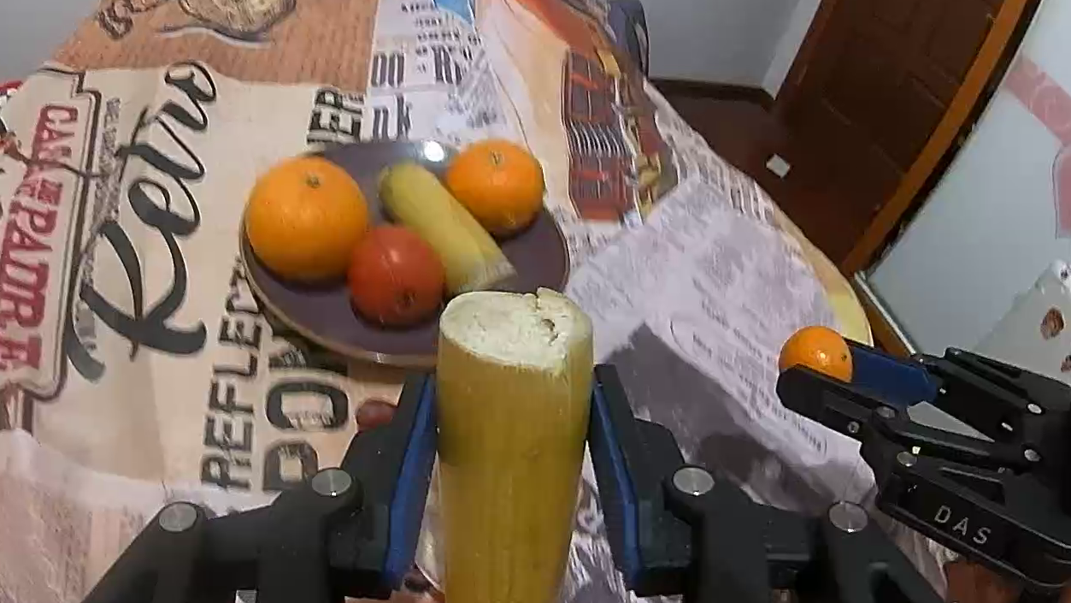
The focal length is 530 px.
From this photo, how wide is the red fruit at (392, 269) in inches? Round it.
2
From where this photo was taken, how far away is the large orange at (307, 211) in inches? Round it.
10
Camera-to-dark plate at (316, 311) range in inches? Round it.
10
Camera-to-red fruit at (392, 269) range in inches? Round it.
10
